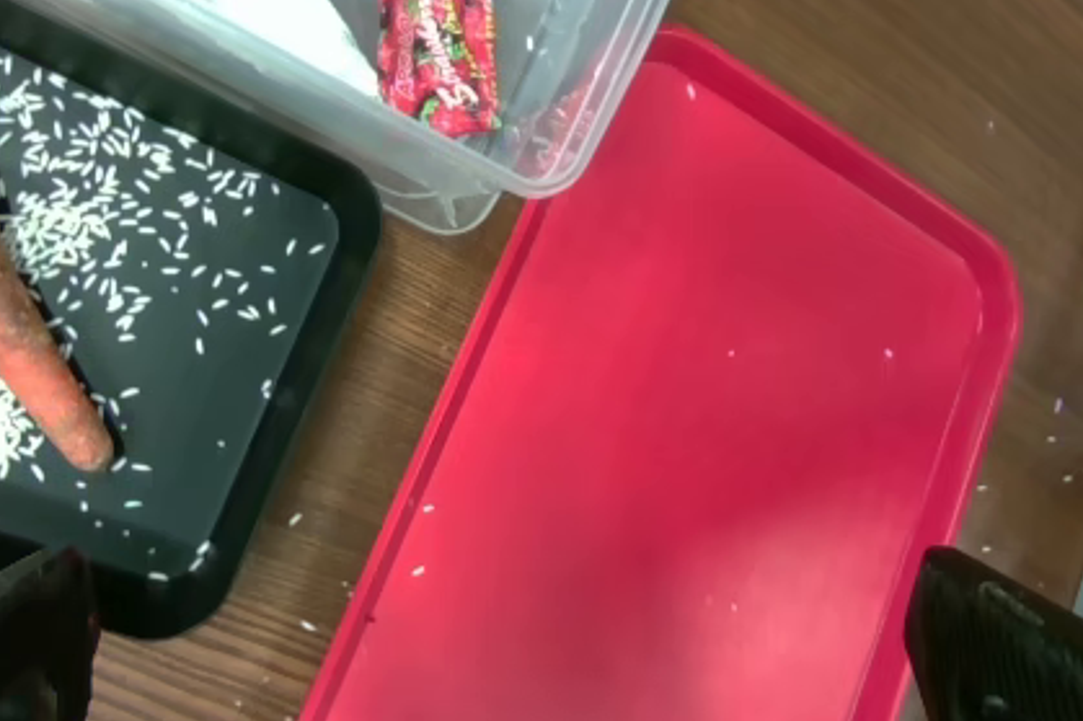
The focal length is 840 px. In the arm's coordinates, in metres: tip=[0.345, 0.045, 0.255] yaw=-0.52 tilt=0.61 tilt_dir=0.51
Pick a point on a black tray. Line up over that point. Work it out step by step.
Black tray: at (210, 430)
Going straight down, the gripper lands at: (285, 411)
Offset right in the picture ≈ -0.028 m
Offset up in the picture ≈ -0.007 m
Picture right, in the arm's axes = (cos(yaw), sin(yaw)) = (cos(-0.52), sin(-0.52)) = (0.868, -0.497)
Picture up, in the arm's axes = (-sin(yaw), cos(yaw)) = (0.497, 0.868)
Move = offset right * picture right + offset up * picture up = -0.028 * (0.868, -0.497) + (-0.007) * (0.497, 0.868) = (-0.028, 0.008) m
New position = tip + move = (0.345, 0.045) + (-0.028, 0.008) = (0.317, 0.053) m
Distance to move = sqrt((-0.028)^2 + 0.008^2) = 0.029 m
Lined up before the move (within 0.02 m)? 0.029 >= 0.02, so no
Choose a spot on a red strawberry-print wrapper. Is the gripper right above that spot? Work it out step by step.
Red strawberry-print wrapper: at (435, 60)
Going straight down, the gripper lands at: (285, 411)
Offset right in the picture ≈ 0.057 m
Offset up in the picture ≈ 0.149 m
Picture right, in the arm's axes = (cos(yaw), sin(yaw)) = (cos(-0.52), sin(-0.52)) = (0.868, -0.497)
Picture up, in the arm's axes = (-sin(yaw), cos(yaw)) = (0.497, 0.868)
Move = offset right * picture right + offset up * picture up = 0.057 * (0.868, -0.497) + 0.149 * (0.497, 0.868) = (0.124, 0.101) m
New position = tip + move = (0.345, 0.045) + (0.124, 0.101) = (0.469, 0.146) m
Distance to move = sqrt(0.124^2 + 0.101^2) = 0.160 m
Lined up (within 0.02 m)? 0.160 >= 0.02, so no
